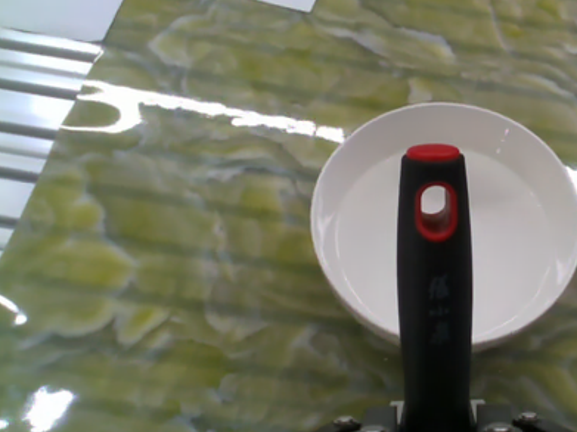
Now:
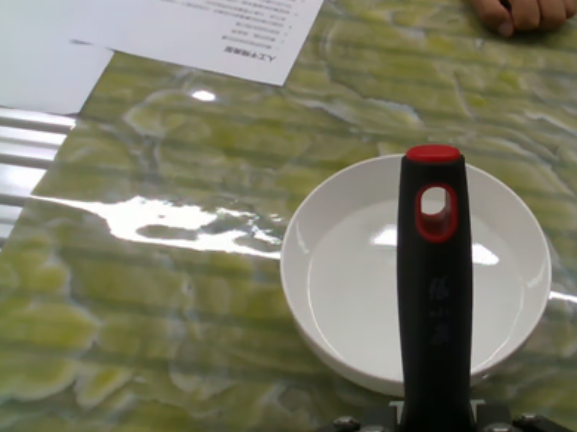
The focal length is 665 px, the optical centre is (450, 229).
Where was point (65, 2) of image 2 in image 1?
out of view
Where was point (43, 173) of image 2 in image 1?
[71, 104]
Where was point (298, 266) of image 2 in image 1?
[328, 217]
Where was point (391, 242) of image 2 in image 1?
hidden
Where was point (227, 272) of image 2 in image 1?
[258, 213]
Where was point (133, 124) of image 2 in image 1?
[159, 53]
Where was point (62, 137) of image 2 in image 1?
[88, 66]
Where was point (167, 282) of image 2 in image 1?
[199, 222]
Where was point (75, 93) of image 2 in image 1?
[99, 18]
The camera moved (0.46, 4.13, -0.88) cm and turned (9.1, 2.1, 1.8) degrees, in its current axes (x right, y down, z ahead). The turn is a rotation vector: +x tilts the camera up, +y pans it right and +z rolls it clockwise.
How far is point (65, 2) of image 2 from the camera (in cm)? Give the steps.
Match in image 1: out of view, so can't triangulate
Estimated depth ~ 67.1 cm
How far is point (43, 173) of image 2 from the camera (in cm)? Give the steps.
Match in image 1: (71, 104)
Lens distortion: small
Corrected for the turn = (71, 104) rotated by (-9.1, -2.1, -1.8) degrees = (42, 222)
Disparity in y = 222 - 173 = 49 px
Pixels from centre = 222 - 229 = -7 px
Depth = (focal length * move down - pixels from centre * move ahead) / disparity = (665 * 4.13 - (-7) * (-0.88)) / 49 = (2746.45 - 6.16) / 49 = 2740.29 / 49 = 55.9 cm
